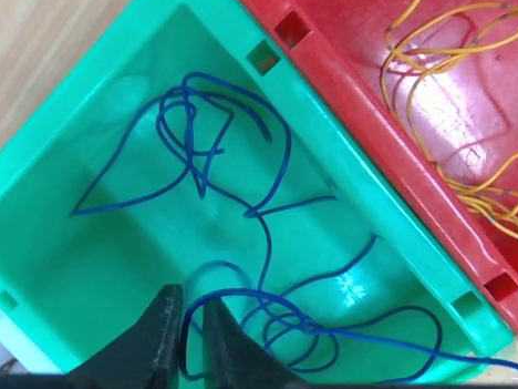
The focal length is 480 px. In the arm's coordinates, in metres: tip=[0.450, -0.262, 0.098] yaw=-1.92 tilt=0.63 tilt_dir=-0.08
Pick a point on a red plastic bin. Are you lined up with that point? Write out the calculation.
Red plastic bin: pixel (496, 108)
Spot straight below the gripper: (224, 241)
Error right in the image ≈ 0.104 m
Error up in the image ≈ 0.060 m
Image right, in the arm's axes = (cos(yaw), sin(yaw)) = (cos(-1.92), sin(-1.92)) = (-0.342, -0.940)
Image up, in the arm's axes = (-sin(yaw), cos(yaw)) = (0.940, -0.342)
Move = error right × image right + error up × image up = 0.104 × (-0.342, -0.940) + 0.060 × (0.940, -0.342) = (0.021, -0.118) m
Goal = tip + move = (0.450, -0.262) + (0.021, -0.118) = (0.471, -0.380) m
Length of the move = √(0.021² + (-0.118)²) = 0.120 m
Lined up (within 0.02 m)? 0.120 ≥ 0.02, so no
